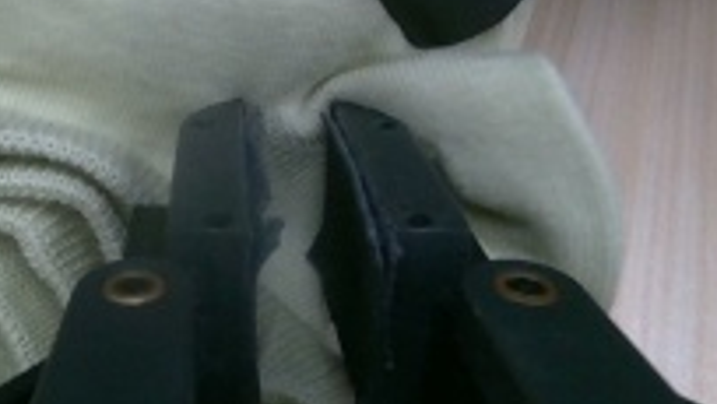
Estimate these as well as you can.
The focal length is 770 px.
<question>how far away is the sock seen at x=121, y=15 from the camera in this shot
Use centimeters.</question>
<answer>9.0 centimetres</answer>
<question>Quick check: how far is pixel x=100, y=72 from pixel x=33, y=254? Use centimeters.</question>
<answer>2.4 centimetres</answer>
<question>Can you tell how far pixel x=15, y=261 is from the camera? Use centimeters.</question>
<answer>8.6 centimetres</answer>
<question>please estimate depth for pixel x=353, y=324
Use centimeters.</question>
<answer>8.3 centimetres</answer>
<question>distance camera pixel x=100, y=72
Use centimeters.</question>
<answer>9.2 centimetres</answer>
<question>How far is the sock seen at x=121, y=15 away from pixel x=15, y=261? Use centimeters.</question>
<answer>3.3 centimetres</answer>
<question>From this vantage point, how far off is pixel x=33, y=254? Use centimeters.</question>
<answer>8.6 centimetres</answer>
